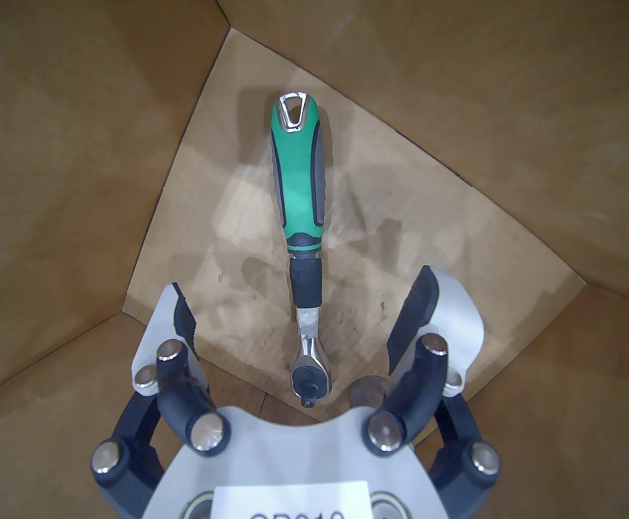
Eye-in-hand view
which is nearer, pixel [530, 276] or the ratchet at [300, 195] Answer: the ratchet at [300, 195]
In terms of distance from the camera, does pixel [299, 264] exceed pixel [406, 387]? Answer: yes
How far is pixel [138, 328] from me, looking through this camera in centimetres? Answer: 19.7cm
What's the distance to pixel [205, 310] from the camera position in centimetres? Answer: 19.3cm
